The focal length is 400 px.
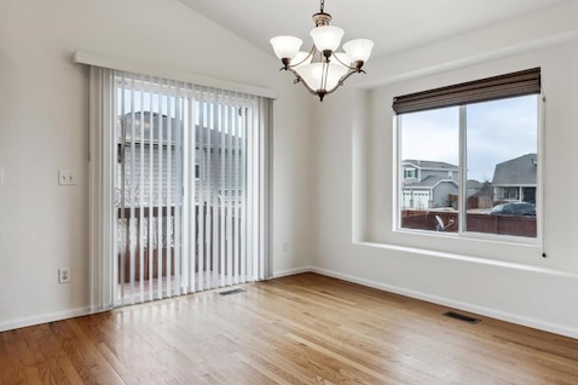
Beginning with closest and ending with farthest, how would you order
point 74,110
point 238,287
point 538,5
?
point 538,5
point 74,110
point 238,287

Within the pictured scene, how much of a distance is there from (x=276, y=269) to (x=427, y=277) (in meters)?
1.87

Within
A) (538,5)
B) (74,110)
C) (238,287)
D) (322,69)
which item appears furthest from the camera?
(238,287)

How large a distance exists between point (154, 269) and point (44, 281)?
0.88m

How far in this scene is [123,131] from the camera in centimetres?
377

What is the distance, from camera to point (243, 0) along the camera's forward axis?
12.8 feet

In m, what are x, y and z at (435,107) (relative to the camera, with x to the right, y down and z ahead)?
(1.51, -0.87, 4.04)

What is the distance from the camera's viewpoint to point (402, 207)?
456 cm

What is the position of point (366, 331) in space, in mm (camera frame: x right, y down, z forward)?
(614, 1082, 3077)

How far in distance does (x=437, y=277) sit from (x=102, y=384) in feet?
9.45

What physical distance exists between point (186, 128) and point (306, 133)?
1.64 m

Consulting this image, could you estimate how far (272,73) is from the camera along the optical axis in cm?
486

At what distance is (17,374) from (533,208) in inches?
156

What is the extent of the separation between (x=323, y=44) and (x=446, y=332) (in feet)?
7.53

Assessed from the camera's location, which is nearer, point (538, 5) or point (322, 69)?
point (322, 69)

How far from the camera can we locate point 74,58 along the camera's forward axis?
353 centimetres

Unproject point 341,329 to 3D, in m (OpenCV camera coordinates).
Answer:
(0.42, 1.08, 3.12)

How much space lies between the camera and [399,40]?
3.92 m

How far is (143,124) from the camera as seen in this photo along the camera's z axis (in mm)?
3874

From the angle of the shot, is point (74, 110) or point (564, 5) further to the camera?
point (74, 110)

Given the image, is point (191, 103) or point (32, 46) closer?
point (32, 46)

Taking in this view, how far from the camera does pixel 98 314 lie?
361cm

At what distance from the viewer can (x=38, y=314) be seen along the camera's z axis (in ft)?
11.2
